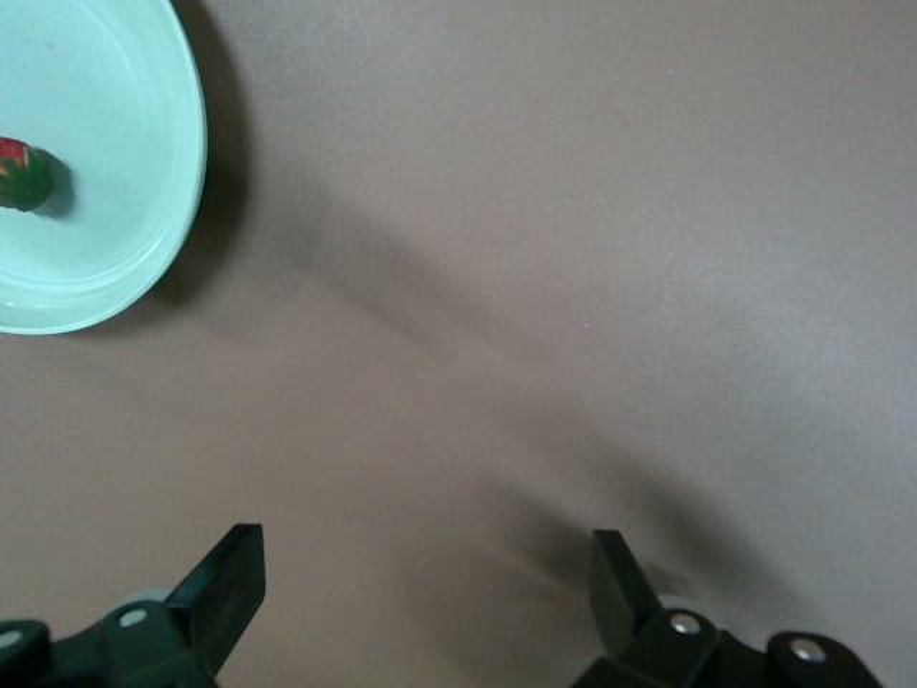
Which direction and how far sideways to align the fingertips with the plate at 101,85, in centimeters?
Approximately 15.5 centimeters left.
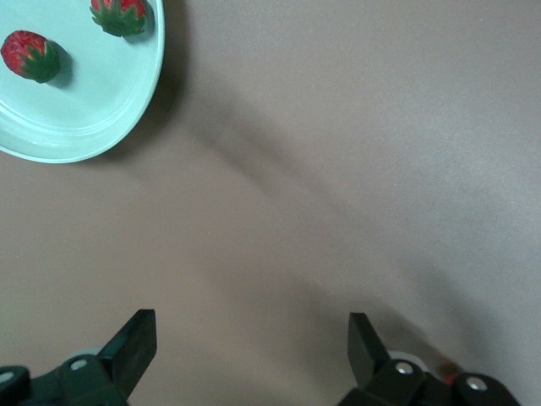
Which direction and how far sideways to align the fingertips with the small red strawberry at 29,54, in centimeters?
Approximately 15.2 centimeters left.
